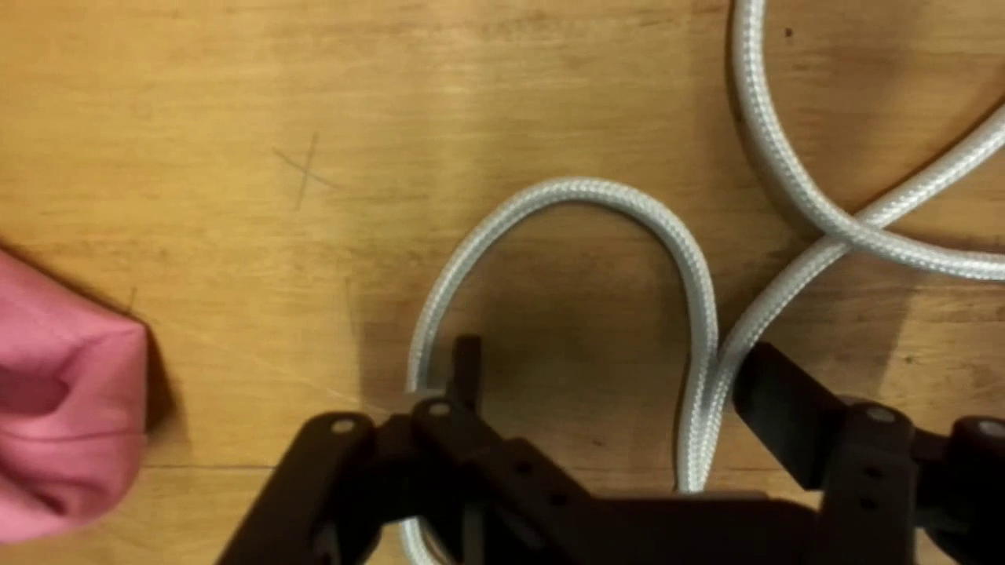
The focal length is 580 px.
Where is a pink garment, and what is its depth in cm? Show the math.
Position in the image: (71, 344)
Edges: (73, 293), (73, 527)
Size in pixels = 527 - 293 = 234 px
Physical size ≈ 5.9 cm
Depth = focal length × physical size / size in pixels = 580 × 5.9 / 234 = 14.6 cm
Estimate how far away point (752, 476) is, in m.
0.178
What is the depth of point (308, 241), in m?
0.151
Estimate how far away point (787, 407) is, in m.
0.138
